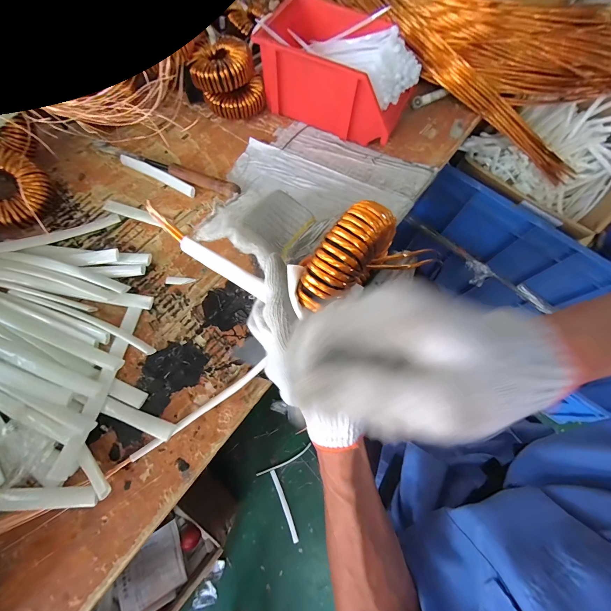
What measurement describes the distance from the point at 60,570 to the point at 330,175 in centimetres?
61.3

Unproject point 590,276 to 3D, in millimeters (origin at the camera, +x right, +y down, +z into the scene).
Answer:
(605, -62, 598)

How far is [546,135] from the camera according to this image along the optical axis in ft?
2.261

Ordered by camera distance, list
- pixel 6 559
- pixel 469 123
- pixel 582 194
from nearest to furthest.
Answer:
pixel 6 559 < pixel 469 123 < pixel 582 194

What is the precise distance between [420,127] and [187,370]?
23.77 inches

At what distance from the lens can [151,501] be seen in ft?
1.041

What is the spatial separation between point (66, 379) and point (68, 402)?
0.027 meters

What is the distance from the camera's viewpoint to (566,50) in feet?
1.761

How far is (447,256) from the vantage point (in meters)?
0.798

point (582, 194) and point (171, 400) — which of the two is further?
point (582, 194)

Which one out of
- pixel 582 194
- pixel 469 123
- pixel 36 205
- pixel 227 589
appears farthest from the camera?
pixel 227 589

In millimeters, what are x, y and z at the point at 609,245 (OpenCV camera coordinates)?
(826, -162, 765)

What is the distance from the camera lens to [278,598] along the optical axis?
2.970 ft

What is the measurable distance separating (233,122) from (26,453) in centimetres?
57.6

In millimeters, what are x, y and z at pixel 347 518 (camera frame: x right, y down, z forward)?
(38, 194, 257)

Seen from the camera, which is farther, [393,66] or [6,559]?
[393,66]

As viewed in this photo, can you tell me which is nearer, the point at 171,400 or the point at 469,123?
the point at 171,400

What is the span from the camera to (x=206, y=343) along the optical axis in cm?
37.9

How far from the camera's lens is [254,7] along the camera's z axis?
583 mm

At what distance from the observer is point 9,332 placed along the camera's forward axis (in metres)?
0.349

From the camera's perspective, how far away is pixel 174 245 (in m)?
0.430

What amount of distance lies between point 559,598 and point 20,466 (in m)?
0.480

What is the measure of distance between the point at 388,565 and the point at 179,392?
0.936ft
